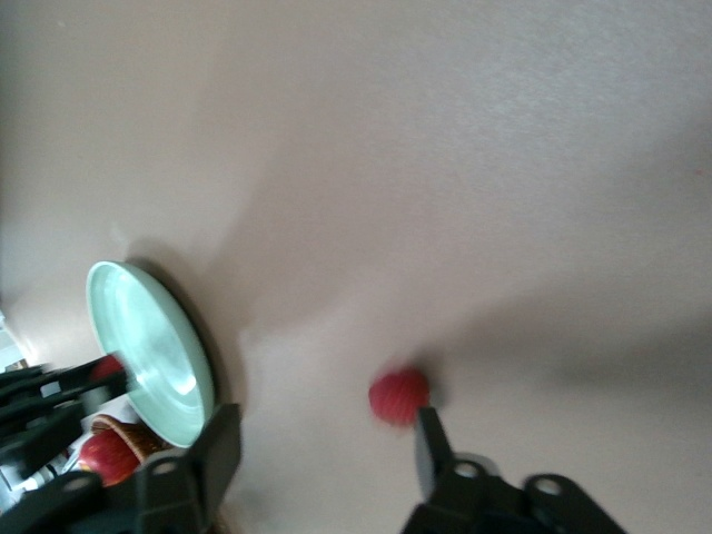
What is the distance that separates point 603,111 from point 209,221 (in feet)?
0.828

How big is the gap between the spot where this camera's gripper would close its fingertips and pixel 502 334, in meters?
0.088

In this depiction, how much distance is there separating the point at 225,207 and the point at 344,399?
5.97 inches

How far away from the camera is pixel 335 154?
22.1cm

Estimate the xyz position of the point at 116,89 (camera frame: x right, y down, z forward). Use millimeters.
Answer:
(-187, -138, 329)

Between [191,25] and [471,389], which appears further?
[191,25]

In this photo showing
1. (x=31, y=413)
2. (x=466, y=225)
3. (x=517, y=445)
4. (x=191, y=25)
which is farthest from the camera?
(x=31, y=413)

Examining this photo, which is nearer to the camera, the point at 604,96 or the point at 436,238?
the point at 604,96

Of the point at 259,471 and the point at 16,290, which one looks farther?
the point at 16,290

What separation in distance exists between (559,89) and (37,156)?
1.781 feet

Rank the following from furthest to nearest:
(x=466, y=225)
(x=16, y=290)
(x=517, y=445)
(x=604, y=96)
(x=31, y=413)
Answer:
(x=16, y=290) → (x=31, y=413) → (x=517, y=445) → (x=466, y=225) → (x=604, y=96)

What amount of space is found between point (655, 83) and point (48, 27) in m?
0.450

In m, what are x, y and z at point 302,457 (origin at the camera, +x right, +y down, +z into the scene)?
(-0.045, 0.149, 0.337)

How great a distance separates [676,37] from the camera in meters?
0.128

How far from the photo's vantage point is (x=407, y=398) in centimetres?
22.0

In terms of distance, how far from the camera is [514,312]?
0.619 feet

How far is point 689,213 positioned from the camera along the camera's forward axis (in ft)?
0.459

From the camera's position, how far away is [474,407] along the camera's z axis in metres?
0.219

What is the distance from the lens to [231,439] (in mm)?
143

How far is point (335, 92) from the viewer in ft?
0.686

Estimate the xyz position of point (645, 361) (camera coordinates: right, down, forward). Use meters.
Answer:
(0.109, 0.035, 0.162)

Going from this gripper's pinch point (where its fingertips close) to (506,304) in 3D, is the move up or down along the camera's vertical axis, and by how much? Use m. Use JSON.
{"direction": "up", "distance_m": 0.044}

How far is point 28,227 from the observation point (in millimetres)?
579

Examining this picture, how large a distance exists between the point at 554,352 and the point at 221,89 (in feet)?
0.759

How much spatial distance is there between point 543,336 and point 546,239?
43 mm

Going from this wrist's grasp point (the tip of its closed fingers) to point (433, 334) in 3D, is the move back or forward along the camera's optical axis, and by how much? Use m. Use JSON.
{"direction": "forward", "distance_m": 0.056}

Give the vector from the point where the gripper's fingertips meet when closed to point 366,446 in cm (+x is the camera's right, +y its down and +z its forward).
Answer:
(1.6, 5.8, 11.9)
